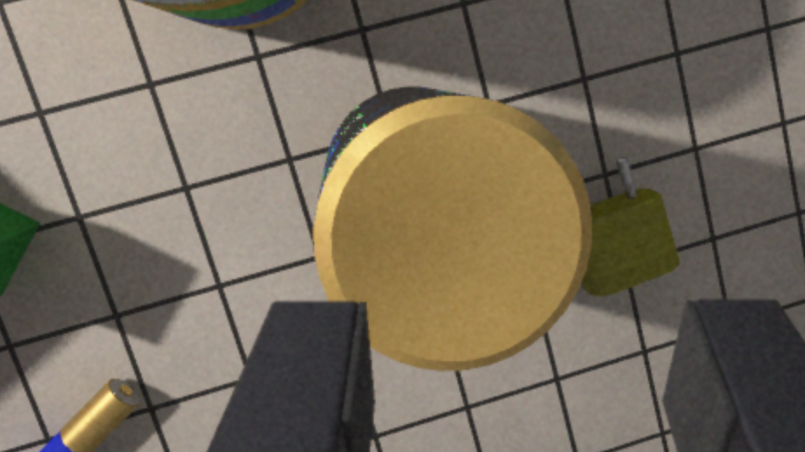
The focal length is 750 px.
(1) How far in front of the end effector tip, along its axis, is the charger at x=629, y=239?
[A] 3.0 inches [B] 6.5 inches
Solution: B
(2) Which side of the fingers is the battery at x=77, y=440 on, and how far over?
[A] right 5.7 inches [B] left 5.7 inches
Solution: B
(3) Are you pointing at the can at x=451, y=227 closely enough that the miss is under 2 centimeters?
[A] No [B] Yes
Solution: A
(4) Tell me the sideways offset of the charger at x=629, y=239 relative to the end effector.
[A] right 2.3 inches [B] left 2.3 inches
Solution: A
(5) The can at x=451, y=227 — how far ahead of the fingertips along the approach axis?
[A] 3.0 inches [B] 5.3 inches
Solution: A
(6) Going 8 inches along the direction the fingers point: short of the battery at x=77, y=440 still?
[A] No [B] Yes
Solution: A
